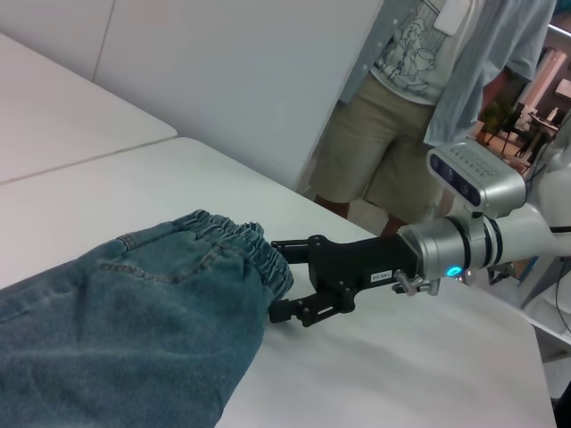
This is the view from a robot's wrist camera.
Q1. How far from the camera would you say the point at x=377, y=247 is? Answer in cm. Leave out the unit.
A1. 48.5

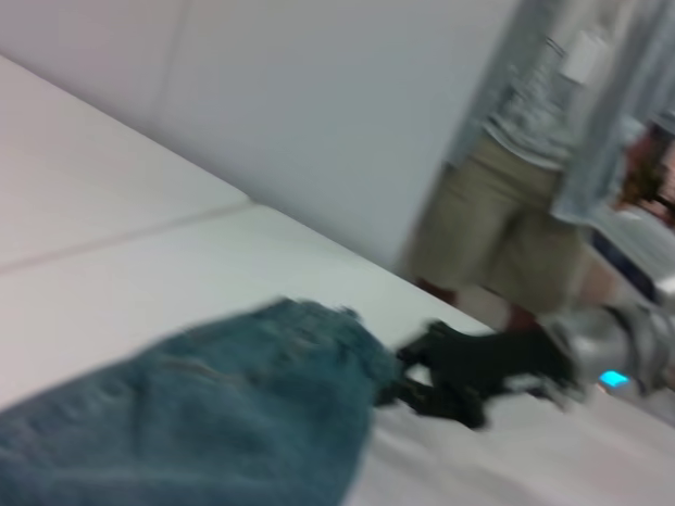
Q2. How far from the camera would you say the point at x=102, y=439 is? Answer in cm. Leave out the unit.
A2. 34.6

